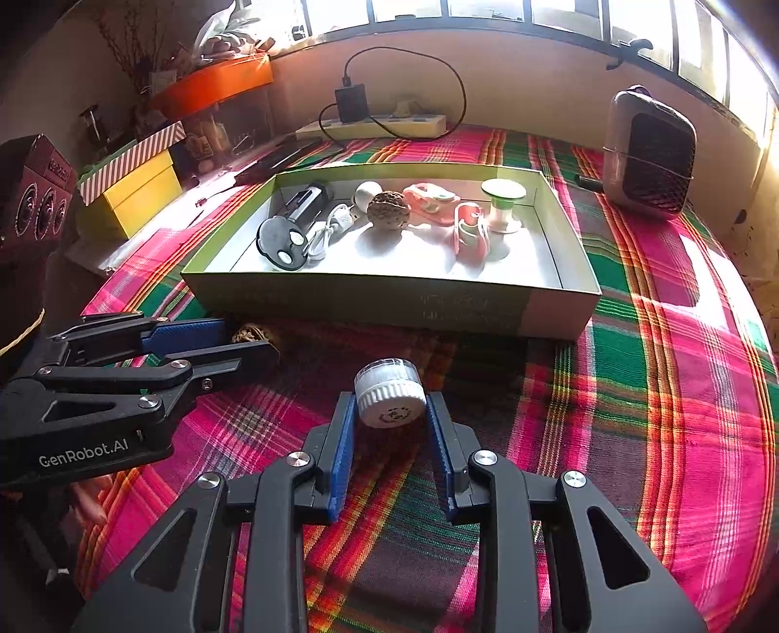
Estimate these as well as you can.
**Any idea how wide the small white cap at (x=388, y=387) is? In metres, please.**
Approx. 0.025 metres

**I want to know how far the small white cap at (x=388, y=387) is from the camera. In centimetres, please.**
Approx. 11.0 centimetres

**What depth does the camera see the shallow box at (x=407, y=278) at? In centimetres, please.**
Approx. 13.1 centimetres

